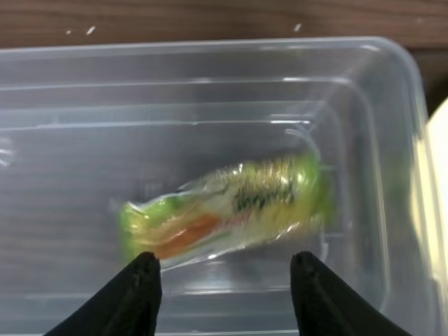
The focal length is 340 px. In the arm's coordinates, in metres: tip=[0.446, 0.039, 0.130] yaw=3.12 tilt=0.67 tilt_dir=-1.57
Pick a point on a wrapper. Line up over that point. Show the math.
Wrapper: at (255, 203)
Going straight down, the gripper lands at: (224, 245)
Error right in the image ≈ 0.020 m
Error up in the image ≈ 0.025 m
Image right, in the arm's axes = (cos(yaw), sin(yaw)) = (cos(3.12), sin(3.12)) = (-1.000, 0.022)
Image up, in the arm's axes = (-sin(yaw), cos(yaw)) = (-0.022, -1.000)
Move = error right × image right + error up × image up = 0.020 × (-1.000, 0.022) + 0.025 × (-0.022, -1.000) = (-0.021, -0.025) m
New position = tip + move = (0.446, 0.039) + (-0.021, -0.025) = (0.425, 0.014) m
Length of the move = √((-0.021)² + (-0.025)²) = 0.033 m
Already lined up (within 0.02 m)? 0.033 ≥ 0.02, so no
